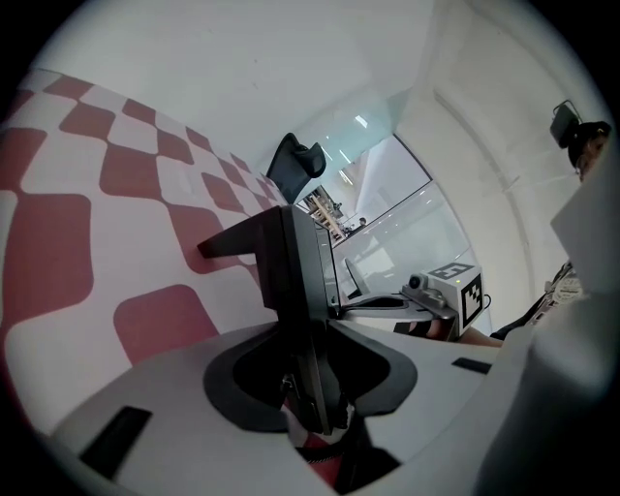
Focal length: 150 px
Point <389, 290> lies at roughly 1.94 m from the camera.
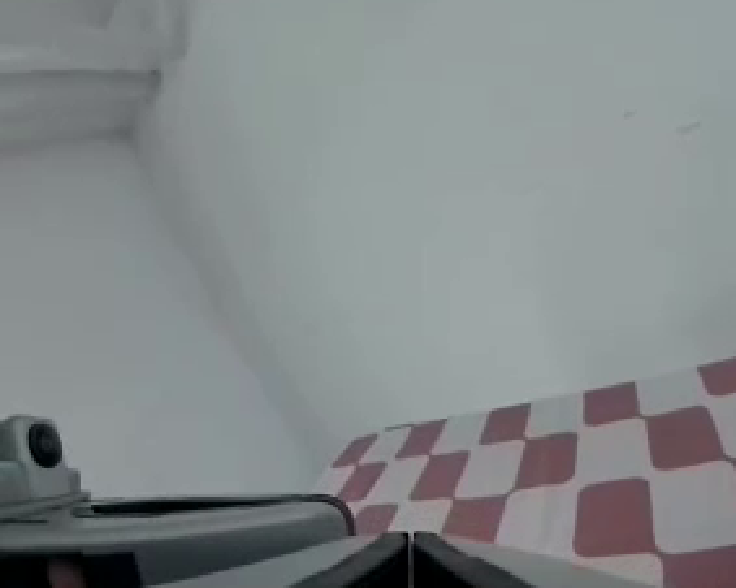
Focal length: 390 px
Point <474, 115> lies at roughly 0.91 m from the camera.
